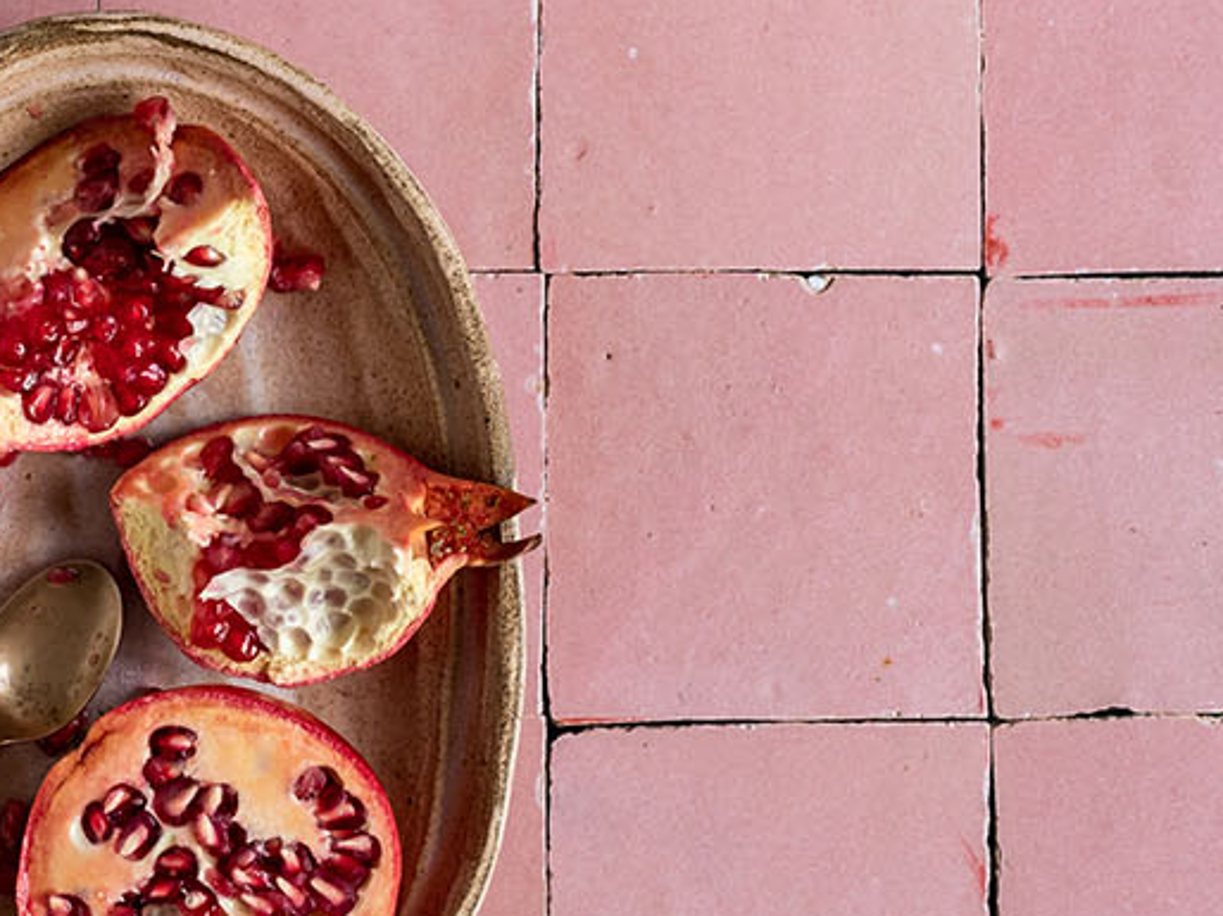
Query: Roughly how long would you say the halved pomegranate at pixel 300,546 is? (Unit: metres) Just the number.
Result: 0.087
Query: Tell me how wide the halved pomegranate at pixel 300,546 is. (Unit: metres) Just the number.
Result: 0.056
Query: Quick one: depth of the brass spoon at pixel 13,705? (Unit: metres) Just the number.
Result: 0.586
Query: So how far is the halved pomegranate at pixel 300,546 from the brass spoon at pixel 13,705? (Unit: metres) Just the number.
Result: 0.073
